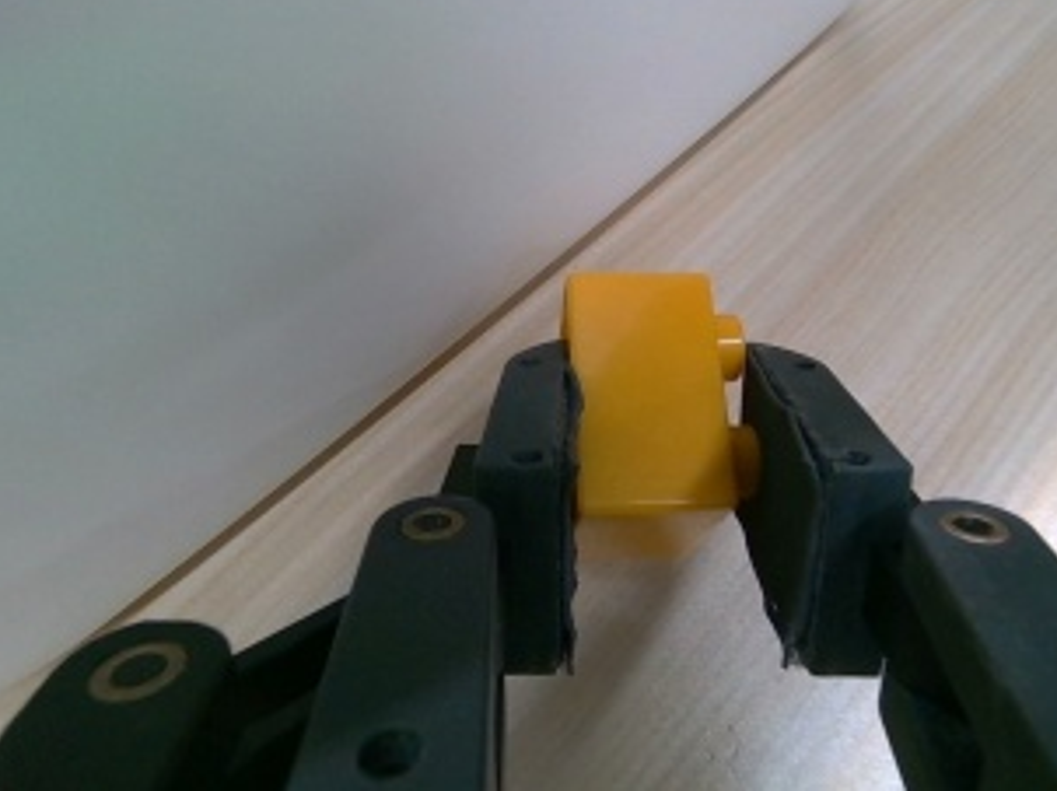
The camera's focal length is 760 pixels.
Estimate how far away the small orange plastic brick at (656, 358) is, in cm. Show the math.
Actual size ≈ 2.8 cm
Edges: (649, 275), (669, 509)
Size in the image = √((669 - 649)² + (509 - 275)²) = 235 px
Depth = focal length × actual size / size in the image = 760 × 2.8 / 235 = 9.1 cm
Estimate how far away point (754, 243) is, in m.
0.15
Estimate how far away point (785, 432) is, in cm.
8.1
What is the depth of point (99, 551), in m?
0.09
